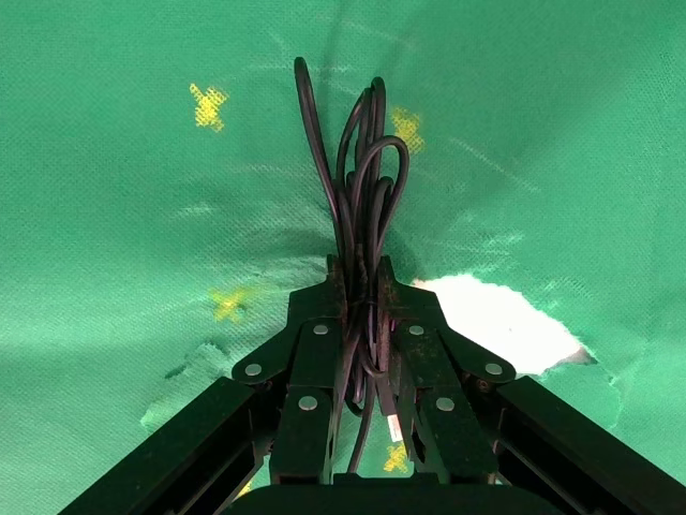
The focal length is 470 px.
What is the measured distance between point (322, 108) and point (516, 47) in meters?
0.07

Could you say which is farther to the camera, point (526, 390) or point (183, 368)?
point (183, 368)

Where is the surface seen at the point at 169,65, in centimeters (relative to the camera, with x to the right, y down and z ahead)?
(-5.7, -6.3, 15.1)

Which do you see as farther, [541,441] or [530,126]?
[530,126]

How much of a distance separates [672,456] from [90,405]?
237mm

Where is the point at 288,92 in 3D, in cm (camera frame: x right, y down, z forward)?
(-1.8, -5.5, 15.7)

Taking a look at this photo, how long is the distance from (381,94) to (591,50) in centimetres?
7.7

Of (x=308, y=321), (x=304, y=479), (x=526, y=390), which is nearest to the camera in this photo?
(x=304, y=479)

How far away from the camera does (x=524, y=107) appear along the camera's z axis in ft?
0.54

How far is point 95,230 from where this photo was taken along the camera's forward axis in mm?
158

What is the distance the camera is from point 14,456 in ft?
0.56

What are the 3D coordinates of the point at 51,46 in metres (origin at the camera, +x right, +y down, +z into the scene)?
(-0.093, -0.067, 0.146)

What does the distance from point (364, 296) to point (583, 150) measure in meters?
0.10

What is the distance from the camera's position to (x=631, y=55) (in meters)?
0.17

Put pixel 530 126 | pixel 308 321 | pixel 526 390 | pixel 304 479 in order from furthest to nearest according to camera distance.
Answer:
pixel 530 126 → pixel 308 321 → pixel 526 390 → pixel 304 479

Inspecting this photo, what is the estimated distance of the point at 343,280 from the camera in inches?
5.69

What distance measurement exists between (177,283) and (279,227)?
0.04 meters

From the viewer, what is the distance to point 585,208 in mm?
175

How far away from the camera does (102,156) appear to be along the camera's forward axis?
154 mm

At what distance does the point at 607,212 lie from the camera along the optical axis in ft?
0.58

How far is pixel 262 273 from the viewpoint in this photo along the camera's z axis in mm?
167

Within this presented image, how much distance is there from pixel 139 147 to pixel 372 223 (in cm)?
8.2
